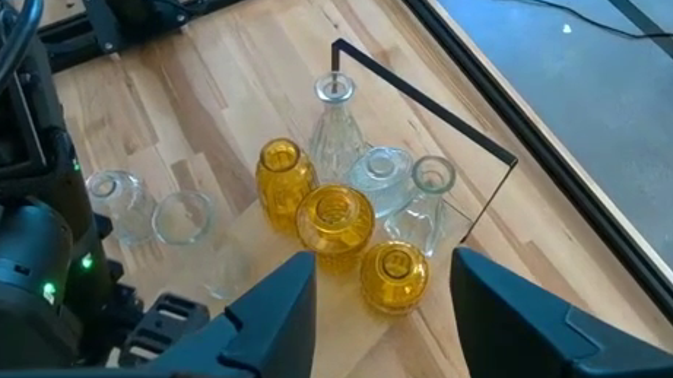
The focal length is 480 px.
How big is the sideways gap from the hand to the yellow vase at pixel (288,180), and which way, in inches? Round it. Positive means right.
-2
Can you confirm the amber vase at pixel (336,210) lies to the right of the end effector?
No
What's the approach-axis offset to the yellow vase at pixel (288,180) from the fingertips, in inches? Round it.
12
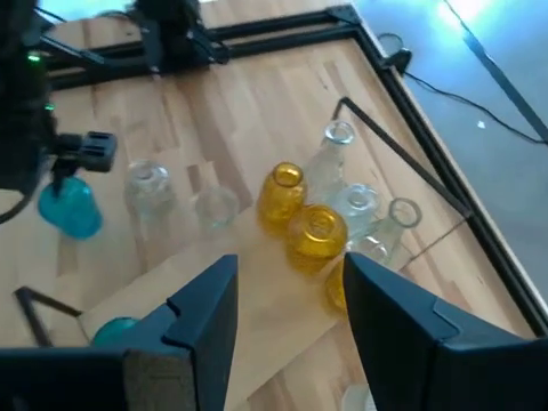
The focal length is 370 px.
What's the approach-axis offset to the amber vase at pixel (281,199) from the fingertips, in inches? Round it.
13
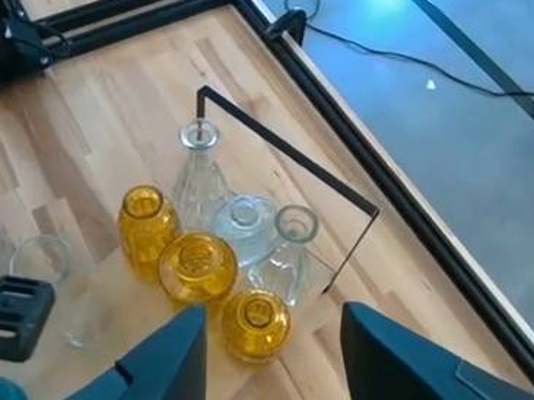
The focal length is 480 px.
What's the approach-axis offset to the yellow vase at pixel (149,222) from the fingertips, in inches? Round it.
12
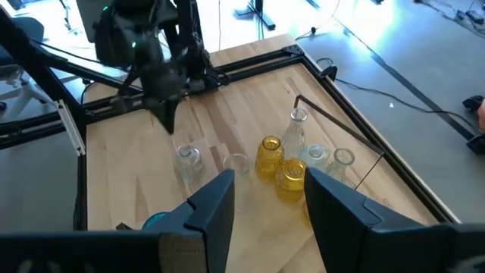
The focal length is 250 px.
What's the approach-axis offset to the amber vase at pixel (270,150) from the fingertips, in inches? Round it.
14
